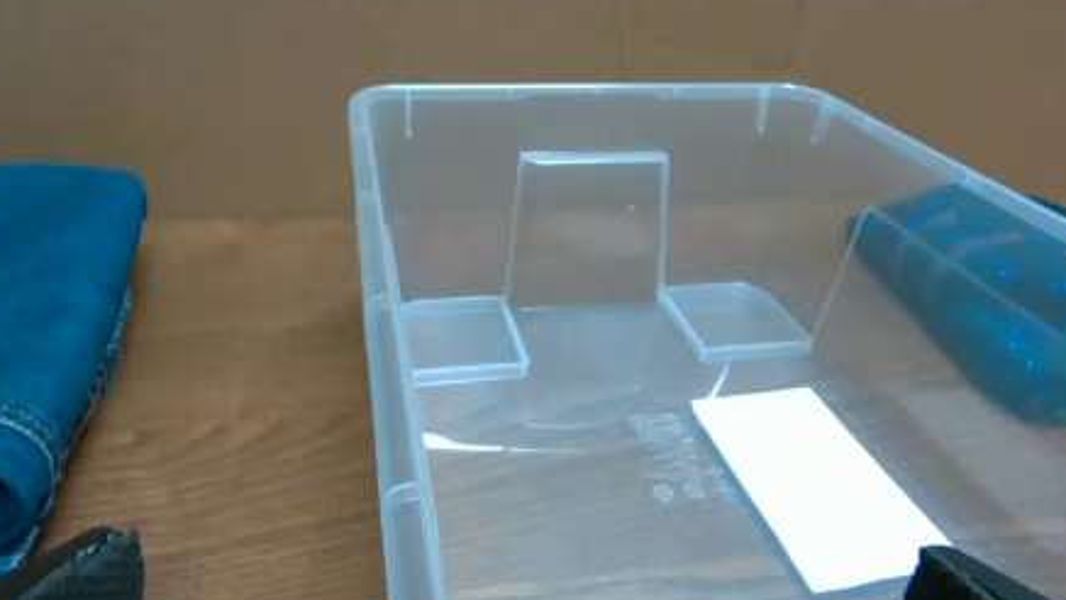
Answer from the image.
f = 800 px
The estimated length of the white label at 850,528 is 11.8 centimeters.
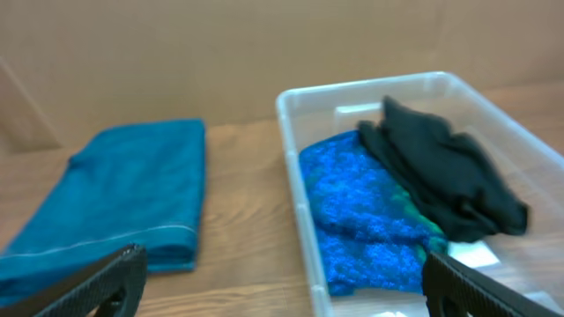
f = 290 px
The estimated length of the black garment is 23.0 centimeters.
